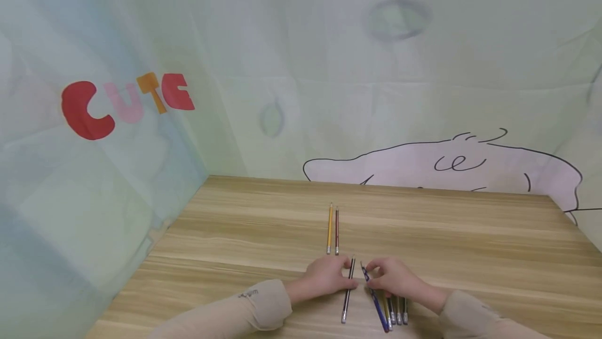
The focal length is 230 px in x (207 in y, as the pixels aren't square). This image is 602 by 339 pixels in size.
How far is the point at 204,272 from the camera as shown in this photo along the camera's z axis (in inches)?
18.89

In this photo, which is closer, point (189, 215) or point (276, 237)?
point (276, 237)

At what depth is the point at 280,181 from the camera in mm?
713

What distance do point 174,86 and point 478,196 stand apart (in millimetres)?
846

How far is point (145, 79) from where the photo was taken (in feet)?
1.592

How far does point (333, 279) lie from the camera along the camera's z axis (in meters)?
0.408

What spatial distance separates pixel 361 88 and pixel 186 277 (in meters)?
0.568

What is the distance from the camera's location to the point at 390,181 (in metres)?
0.677

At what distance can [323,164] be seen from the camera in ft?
2.166

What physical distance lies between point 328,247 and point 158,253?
38.9 cm

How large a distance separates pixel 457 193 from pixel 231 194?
2.122 ft

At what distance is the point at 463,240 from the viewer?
1.731 feet

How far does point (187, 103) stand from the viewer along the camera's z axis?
574mm

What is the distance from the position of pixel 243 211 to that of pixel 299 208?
5.89 inches

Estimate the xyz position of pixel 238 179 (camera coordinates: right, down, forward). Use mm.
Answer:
(-224, 33, 722)

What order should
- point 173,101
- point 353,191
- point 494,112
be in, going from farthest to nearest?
point 353,191 > point 173,101 > point 494,112

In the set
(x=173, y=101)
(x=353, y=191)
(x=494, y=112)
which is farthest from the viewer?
(x=353, y=191)

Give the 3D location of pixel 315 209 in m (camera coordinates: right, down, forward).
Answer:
(0.014, 0.118, 0.619)

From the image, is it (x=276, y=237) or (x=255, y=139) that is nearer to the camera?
(x=276, y=237)

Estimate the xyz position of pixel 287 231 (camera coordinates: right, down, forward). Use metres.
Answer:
(-0.054, 0.166, 0.561)

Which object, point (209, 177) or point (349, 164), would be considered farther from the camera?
point (209, 177)

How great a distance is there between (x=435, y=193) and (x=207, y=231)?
0.624 m

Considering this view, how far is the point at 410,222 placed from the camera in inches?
22.53
